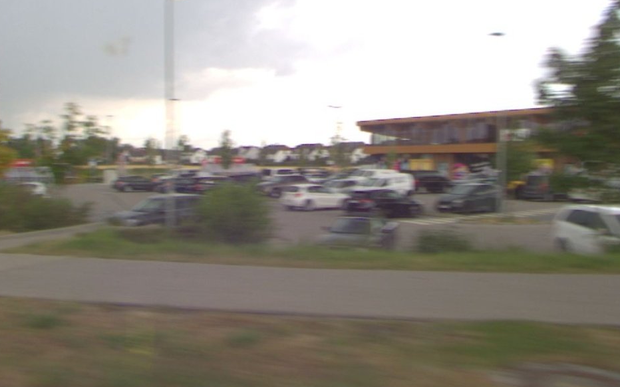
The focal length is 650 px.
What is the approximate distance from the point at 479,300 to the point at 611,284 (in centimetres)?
226

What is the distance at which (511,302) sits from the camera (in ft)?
23.8

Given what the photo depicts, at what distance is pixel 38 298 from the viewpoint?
714 cm

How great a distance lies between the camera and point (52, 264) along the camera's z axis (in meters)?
9.85

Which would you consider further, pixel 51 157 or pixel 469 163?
pixel 469 163

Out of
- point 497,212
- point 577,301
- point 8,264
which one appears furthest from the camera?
point 497,212

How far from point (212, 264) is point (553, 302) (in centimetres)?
509

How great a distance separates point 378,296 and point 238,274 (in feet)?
7.48

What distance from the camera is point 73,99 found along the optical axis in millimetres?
20683

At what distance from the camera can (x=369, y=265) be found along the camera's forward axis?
10.1 m

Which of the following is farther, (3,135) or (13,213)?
(3,135)

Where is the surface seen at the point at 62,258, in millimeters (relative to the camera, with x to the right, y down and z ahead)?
(-4065, 1035, 10522)

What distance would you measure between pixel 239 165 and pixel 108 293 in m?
52.1

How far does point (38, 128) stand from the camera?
20324 millimetres

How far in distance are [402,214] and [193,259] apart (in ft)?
75.6

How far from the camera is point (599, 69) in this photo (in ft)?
42.0

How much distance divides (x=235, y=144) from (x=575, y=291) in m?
45.3

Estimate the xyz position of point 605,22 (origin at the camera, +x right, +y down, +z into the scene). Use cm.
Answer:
(590, -329, 1337)

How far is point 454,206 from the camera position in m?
34.6

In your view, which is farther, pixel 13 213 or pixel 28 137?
pixel 28 137

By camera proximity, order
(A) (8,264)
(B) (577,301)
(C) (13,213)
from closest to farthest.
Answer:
(B) (577,301) < (A) (8,264) < (C) (13,213)

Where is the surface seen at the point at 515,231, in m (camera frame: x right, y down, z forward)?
(8.60, 1.50, 28.10)

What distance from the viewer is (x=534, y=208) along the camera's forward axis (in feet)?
131
